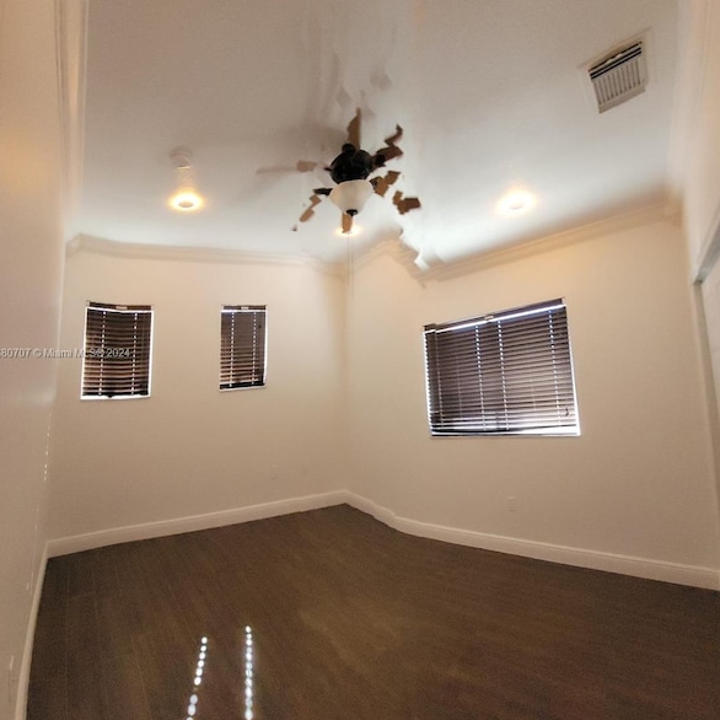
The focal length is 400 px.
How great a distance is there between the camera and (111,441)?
4.02 m

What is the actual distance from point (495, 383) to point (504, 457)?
2.26ft

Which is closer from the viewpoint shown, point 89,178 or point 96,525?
point 89,178

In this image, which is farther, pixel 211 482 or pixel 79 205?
pixel 211 482

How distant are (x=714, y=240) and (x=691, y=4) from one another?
3.34 ft

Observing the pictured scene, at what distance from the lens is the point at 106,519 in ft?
12.9

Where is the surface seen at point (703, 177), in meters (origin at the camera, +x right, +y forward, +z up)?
(1.77, 1.99, 0.94)

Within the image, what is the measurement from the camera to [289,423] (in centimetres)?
488

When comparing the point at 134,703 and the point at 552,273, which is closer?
the point at 134,703

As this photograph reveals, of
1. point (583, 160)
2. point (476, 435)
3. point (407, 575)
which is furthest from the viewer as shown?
point (476, 435)

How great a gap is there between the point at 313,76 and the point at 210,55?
49 cm

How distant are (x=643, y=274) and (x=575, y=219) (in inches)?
26.8

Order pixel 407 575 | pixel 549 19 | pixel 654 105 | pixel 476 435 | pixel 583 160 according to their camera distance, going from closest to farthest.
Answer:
1. pixel 549 19
2. pixel 654 105
3. pixel 583 160
4. pixel 407 575
5. pixel 476 435

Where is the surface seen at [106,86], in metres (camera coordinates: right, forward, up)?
(-1.31, 2.05, 1.41)

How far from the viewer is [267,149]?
2.58 metres

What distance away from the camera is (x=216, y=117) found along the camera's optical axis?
227 cm

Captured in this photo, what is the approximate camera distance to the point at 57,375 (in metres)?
3.59

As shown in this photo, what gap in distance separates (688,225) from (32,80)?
353 centimetres

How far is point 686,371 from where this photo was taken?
9.29 ft

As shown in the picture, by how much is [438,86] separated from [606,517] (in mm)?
3249

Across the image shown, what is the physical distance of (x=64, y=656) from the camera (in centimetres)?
225

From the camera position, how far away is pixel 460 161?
8.47ft

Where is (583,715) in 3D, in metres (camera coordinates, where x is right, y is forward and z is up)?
(0.96, 1.70, -1.52)
